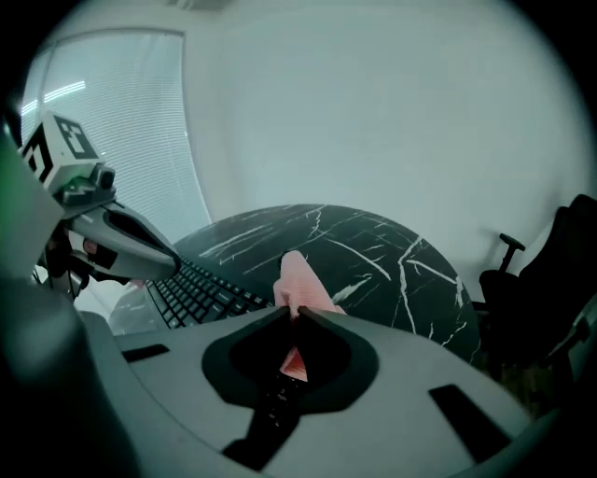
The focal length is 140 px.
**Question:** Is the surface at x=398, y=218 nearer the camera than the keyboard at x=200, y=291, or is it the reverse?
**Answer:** The keyboard at x=200, y=291 is closest.

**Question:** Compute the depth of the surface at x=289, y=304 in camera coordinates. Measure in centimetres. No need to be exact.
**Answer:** About 11 centimetres.

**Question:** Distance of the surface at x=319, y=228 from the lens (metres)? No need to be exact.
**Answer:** Approximately 0.39 metres.

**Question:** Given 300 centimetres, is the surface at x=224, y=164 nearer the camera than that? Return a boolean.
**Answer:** true

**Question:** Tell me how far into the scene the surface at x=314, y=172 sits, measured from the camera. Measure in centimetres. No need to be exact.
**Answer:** Its depth is about 77 centimetres.

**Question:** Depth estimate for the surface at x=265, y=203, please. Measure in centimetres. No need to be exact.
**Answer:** Estimated at 109 centimetres.

